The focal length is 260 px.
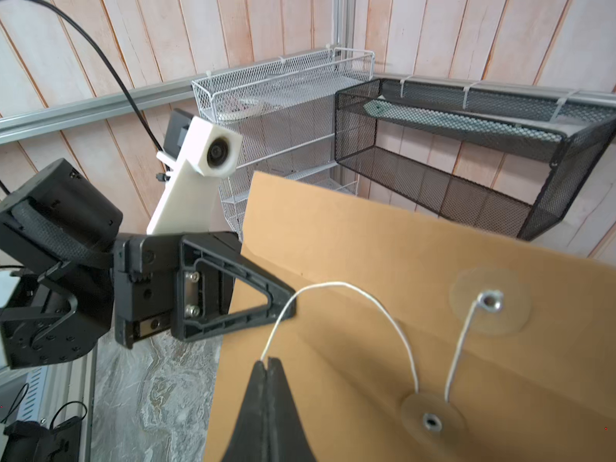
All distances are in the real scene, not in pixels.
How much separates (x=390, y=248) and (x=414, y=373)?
0.168 feet

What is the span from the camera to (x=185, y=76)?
18.46 inches

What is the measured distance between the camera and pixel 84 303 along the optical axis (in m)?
0.18

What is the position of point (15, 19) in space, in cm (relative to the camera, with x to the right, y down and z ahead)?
(-42.6, -29.0, 31.2)

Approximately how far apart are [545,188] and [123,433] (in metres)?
0.67

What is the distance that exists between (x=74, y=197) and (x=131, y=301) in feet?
0.32

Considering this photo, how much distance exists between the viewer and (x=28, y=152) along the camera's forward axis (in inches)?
14.91

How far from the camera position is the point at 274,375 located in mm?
82

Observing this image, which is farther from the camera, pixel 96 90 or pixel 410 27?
pixel 410 27

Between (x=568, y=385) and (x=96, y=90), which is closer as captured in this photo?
(x=568, y=385)

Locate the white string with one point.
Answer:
(338, 284)

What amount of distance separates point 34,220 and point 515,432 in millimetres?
271

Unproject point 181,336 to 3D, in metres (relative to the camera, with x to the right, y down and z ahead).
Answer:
(-0.081, 0.062, 0.154)

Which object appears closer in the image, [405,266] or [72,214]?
[405,266]

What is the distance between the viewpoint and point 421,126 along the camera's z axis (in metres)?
0.39

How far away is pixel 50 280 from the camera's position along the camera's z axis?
168mm

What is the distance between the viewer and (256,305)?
0.15 m

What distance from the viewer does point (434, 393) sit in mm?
117
